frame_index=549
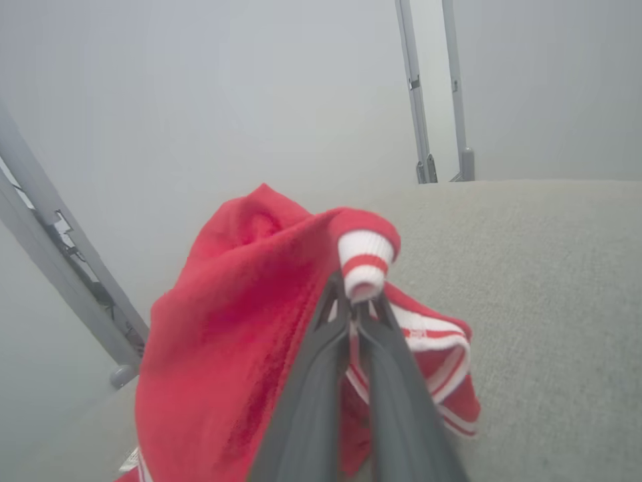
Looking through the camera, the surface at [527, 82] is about 78.7 cm away.
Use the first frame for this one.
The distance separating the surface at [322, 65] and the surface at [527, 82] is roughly 53.6 cm.
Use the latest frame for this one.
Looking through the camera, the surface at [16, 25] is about 42.1 cm away.
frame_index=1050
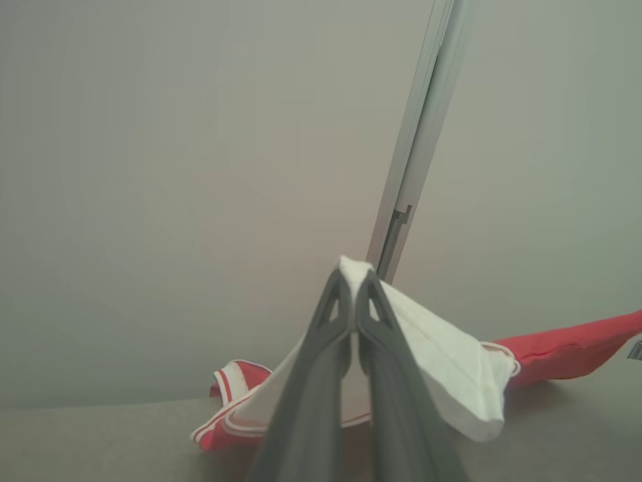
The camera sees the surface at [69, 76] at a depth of 37.4 cm.
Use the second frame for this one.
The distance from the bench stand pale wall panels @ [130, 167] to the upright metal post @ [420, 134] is 40.6 cm.
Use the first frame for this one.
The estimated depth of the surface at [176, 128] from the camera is 57.5 cm.
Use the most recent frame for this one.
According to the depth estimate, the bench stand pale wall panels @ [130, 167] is 42.4 cm from the camera.
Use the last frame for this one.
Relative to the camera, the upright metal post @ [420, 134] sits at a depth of 50.7 cm.
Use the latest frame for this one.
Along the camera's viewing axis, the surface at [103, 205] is 43.4 cm out.
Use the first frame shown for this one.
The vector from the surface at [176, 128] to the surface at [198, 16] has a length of 19.6 cm.
